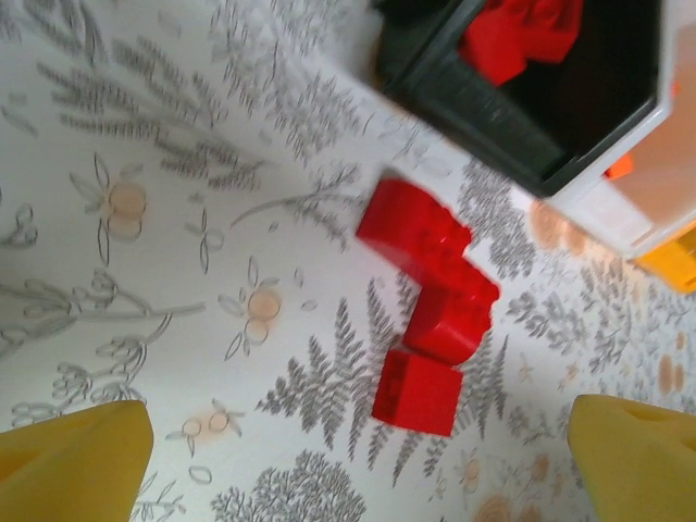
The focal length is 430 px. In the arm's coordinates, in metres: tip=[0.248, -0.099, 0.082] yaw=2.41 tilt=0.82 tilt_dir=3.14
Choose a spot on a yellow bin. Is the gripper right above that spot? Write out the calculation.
Yellow bin: at (676, 261)
Going straight down, the gripper lands at: (232, 369)
Error right in the image ≈ 0.332 m
Error up in the image ≈ 0.044 m
Image right, in the arm's axes = (cos(yaw), sin(yaw)) = (cos(2.41), sin(2.41)) = (-0.744, 0.668)
Image up, in the arm's axes = (-sin(yaw), cos(yaw)) = (-0.668, -0.744)
Move = error right * image right + error up * image up = 0.332 * (-0.744, 0.668) + 0.044 * (-0.668, -0.744) = (-0.276, 0.189) m
New position = tip + move = (0.248, -0.099) + (-0.276, 0.189) = (-0.028, 0.090) m
Length of the move = sqrt((-0.276)^2 + 0.189^2) = 0.335 m
Lined up (within 0.02 m)? 0.335 >= 0.02, so no
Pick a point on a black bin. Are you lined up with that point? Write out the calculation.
Black bin: at (479, 110)
Going straight down, the gripper lands at: (232, 369)
Error right in the image ≈ 0.089 m
Error up in the image ≈ 0.101 m
Image right, in the arm's axes = (cos(yaw), sin(yaw)) = (cos(2.41), sin(2.41)) = (-0.744, 0.668)
Image up, in the arm's axes = (-sin(yaw), cos(yaw)) = (-0.668, -0.744)
Move = error right * image right + error up * image up = 0.089 * (-0.744, 0.668) + 0.101 * (-0.668, -0.744) = (-0.134, -0.016) m
New position = tip + move = (0.248, -0.099) + (-0.134, -0.016) = (0.114, -0.115) m
Length of the move = sqrt((-0.134)^2 + (-0.016)^2) = 0.135 m
Lined up (within 0.02 m)? 0.135 >= 0.02, so no
